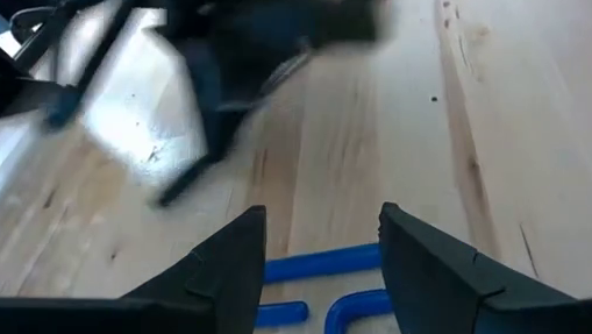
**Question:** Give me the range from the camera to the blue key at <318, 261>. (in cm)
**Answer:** 16.2 centimetres

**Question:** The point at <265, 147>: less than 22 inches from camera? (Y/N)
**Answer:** Y

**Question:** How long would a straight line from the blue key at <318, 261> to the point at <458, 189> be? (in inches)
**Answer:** 2.7 inches

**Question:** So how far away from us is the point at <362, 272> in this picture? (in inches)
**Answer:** 6.1 inches

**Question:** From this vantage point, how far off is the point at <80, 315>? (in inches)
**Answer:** 1.4 inches

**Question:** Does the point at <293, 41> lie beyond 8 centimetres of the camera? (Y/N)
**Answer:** Y

